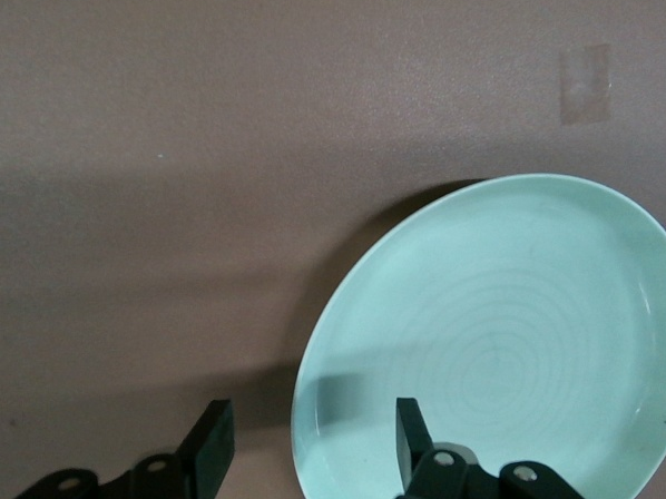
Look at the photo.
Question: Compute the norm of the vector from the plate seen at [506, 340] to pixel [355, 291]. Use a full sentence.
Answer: The plate seen at [506, 340] and pixel [355, 291] sit about 0.076 m from each other.

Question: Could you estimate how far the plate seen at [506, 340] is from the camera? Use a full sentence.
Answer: The camera is separated from the plate seen at [506, 340] by 0.190 m.

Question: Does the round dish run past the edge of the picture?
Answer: Yes, part of it is cut off at the right side.

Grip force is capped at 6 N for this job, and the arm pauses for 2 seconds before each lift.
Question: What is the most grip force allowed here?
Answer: The grip force is capped at 6 N.

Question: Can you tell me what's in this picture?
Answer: A pale mint-green plate rests on a plain brownish surface, with two black gripper fingers reaching in from the bottom edge.

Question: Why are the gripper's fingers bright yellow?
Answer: They're black, not yellow.

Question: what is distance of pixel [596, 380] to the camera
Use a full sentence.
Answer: The camera sees pixel [596, 380] at a depth of 0.204 m.

